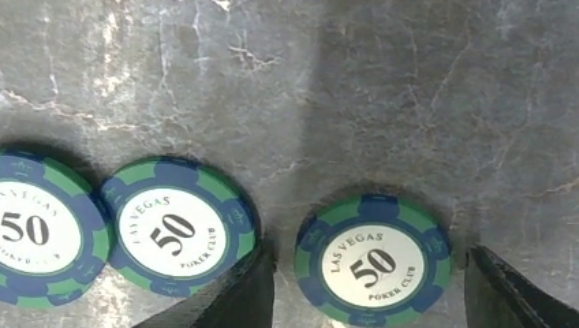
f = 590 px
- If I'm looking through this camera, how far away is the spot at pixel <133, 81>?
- 13.5 cm
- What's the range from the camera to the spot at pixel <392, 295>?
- 15.1 cm
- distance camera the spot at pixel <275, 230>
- 14.9 cm
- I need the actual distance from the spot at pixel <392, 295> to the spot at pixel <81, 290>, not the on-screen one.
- 8.1 cm
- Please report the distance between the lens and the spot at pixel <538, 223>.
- 13.9 cm
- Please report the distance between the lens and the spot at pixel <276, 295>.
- 15.9 cm
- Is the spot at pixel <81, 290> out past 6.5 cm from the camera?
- Yes
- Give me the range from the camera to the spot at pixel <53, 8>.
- 13.0 cm
